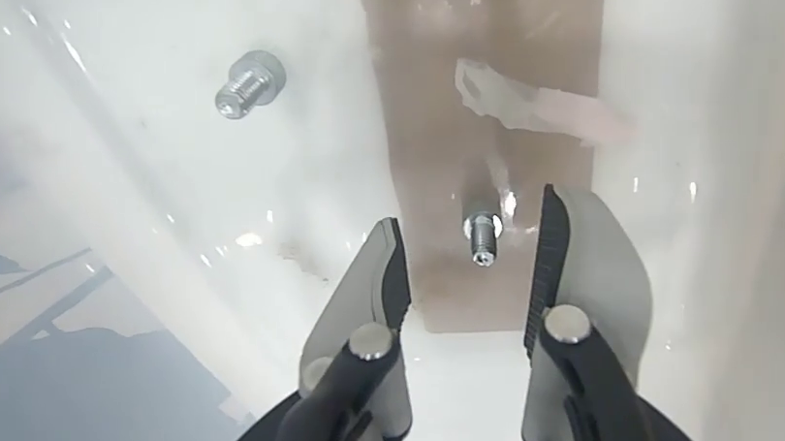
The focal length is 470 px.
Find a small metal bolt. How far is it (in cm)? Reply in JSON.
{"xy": [255, 78], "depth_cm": 11.8}
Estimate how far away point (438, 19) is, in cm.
11.5
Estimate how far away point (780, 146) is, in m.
0.13
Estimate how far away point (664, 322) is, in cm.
18.3
